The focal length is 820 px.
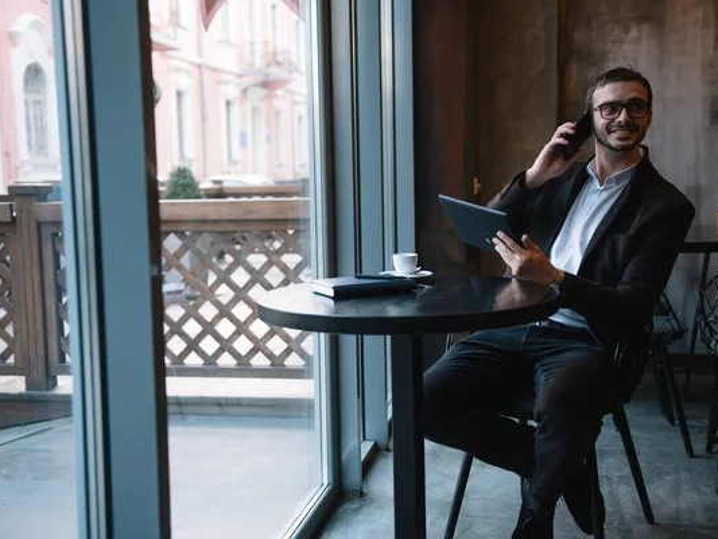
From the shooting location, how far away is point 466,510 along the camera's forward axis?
2560mm

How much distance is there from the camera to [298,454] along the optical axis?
2.42 meters

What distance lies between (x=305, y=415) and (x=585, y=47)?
299 cm

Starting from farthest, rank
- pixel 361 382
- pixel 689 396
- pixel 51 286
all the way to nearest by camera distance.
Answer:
pixel 689 396, pixel 361 382, pixel 51 286

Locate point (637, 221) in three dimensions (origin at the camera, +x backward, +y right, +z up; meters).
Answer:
(-2.12, 0.72, 0.12)

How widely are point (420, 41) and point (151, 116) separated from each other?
8.34ft

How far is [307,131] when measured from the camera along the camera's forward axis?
8.16 feet

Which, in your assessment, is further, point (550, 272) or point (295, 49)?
point (295, 49)

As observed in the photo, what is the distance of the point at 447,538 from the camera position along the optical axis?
2.23 m

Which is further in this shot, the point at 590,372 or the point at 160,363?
the point at 590,372

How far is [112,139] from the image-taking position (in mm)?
1293

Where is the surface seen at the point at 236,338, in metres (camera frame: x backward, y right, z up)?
(-1.90, -0.28, -0.16)

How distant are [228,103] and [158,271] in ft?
2.32

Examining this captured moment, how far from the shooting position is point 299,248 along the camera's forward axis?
7.86ft

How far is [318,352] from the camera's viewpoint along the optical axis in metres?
2.58

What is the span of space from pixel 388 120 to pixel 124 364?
2.37 meters

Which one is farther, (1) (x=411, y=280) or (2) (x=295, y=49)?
(2) (x=295, y=49)

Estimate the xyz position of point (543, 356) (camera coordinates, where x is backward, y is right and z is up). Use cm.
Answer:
(-212, 48, -22)

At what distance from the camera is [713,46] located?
4327 millimetres

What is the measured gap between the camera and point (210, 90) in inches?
70.9

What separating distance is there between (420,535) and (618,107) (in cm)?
130

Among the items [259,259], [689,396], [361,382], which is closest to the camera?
[259,259]

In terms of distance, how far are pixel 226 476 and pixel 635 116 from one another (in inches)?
56.9
